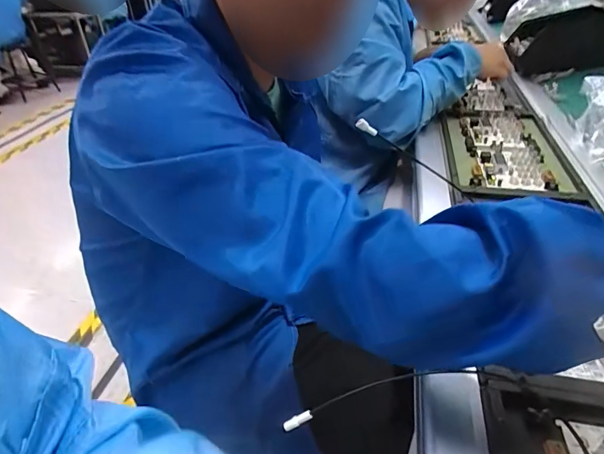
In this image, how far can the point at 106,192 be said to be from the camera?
448 millimetres

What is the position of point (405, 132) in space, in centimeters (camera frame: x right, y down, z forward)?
(20.8, -19.0, 81.9)

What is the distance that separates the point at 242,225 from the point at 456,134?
0.614m

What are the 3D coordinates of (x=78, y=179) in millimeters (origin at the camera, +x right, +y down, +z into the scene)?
(-269, -58, 487)

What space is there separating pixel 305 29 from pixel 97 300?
56.5 centimetres

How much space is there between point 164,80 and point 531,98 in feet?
2.927

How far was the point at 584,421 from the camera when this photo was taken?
13.45 inches

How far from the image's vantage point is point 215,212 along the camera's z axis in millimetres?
354

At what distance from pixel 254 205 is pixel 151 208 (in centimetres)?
12.2

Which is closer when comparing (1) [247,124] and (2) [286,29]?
(1) [247,124]

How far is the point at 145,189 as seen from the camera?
38.9 cm

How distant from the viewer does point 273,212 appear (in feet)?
1.127

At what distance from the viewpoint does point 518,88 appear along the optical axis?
1.014 metres

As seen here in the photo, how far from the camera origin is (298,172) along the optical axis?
1.145 ft

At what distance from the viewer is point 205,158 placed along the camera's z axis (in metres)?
0.352

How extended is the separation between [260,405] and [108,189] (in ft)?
1.172

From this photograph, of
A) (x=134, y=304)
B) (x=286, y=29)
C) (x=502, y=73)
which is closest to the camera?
(x=134, y=304)

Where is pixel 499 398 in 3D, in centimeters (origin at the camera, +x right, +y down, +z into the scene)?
(17.3, 15.0, 35.4)

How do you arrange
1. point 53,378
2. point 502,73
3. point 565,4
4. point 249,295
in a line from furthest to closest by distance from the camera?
1. point 565,4
2. point 502,73
3. point 249,295
4. point 53,378

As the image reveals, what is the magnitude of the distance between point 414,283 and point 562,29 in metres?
1.130

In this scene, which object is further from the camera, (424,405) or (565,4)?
(565,4)

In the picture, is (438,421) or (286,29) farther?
(286,29)

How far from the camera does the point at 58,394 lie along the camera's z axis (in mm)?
271
